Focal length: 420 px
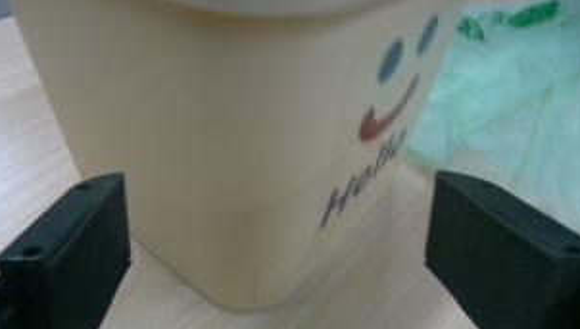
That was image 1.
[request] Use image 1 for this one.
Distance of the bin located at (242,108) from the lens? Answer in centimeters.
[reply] 10.3
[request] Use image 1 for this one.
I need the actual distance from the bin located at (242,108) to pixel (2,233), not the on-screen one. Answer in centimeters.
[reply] 16.8
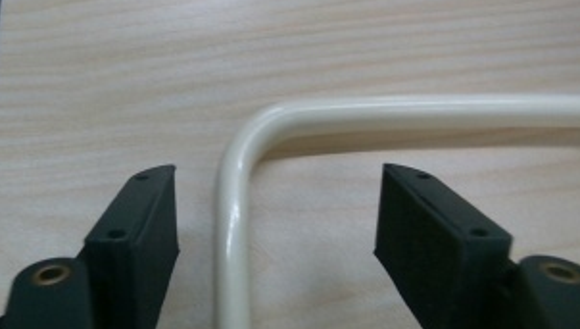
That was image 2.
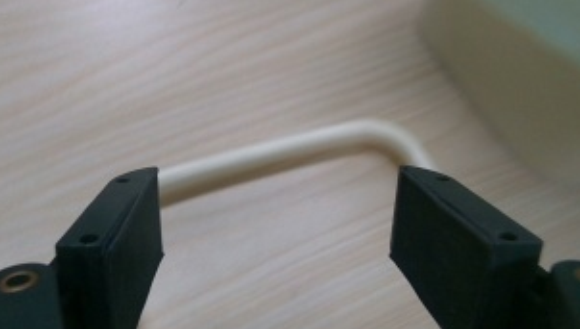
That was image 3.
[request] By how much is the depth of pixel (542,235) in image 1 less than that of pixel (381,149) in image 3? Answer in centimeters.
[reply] 15.0
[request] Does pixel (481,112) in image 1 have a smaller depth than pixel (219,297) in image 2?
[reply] No
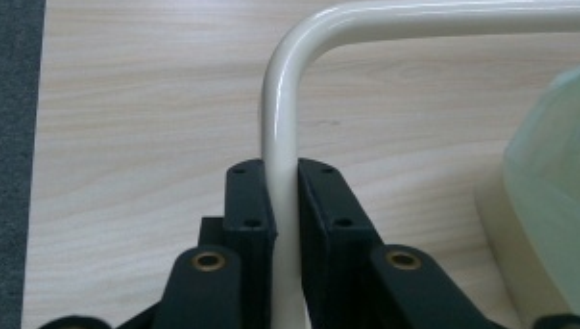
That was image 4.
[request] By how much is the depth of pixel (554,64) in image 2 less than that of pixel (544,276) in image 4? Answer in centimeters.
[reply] 7.4
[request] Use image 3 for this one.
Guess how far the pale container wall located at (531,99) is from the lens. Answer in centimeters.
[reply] 21.5
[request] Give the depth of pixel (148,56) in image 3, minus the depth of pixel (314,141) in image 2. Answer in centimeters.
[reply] 9.0
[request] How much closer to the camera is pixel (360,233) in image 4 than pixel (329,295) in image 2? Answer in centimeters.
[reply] 4.6
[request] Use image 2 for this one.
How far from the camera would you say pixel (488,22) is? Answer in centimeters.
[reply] 17.8
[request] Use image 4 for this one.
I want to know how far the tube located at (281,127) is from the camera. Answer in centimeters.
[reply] 9.1
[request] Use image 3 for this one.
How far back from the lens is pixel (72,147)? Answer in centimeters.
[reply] 19.9
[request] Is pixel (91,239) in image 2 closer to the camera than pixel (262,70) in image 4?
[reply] Yes
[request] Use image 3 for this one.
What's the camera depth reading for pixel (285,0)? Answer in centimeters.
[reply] 26.6
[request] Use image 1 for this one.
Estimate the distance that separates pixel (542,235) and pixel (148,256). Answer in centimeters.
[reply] 16.5
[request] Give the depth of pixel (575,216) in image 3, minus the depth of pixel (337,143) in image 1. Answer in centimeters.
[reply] 8.9
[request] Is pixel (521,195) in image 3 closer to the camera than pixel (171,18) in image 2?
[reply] No
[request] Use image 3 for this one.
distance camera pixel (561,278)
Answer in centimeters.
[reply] 6.9
